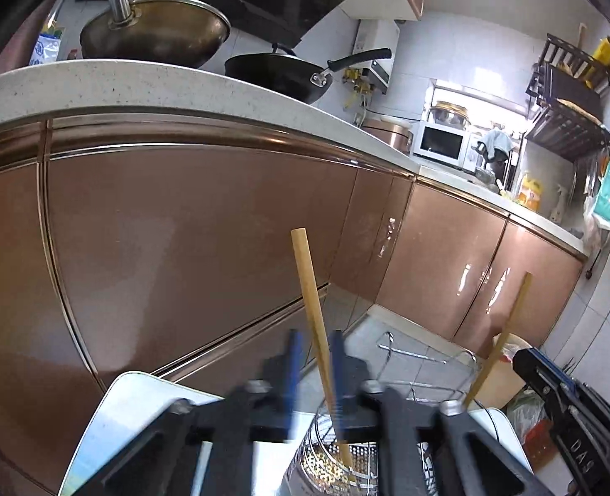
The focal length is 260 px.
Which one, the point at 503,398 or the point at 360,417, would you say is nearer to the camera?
the point at 360,417

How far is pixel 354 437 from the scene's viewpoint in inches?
2.36

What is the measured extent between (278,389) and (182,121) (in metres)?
0.250

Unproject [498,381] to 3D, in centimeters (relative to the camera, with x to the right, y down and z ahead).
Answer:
(76.6, 50.7, 69.4)

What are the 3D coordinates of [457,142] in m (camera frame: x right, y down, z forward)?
(0.899, -0.651, 1.245)

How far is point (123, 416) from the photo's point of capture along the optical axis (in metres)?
0.184

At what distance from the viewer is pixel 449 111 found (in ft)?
4.140

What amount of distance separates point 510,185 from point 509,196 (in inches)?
9.51

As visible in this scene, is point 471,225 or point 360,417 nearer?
point 360,417

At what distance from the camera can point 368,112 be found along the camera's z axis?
4.942 feet

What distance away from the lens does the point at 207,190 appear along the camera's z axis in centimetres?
27.6

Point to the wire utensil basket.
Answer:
(339, 467)

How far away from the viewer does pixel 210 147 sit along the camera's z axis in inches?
10.06

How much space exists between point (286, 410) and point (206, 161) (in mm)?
263

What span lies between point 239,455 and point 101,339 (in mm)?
277

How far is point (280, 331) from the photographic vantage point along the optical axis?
1.749 ft

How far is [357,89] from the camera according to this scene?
1283 mm

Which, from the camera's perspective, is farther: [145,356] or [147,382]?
[145,356]
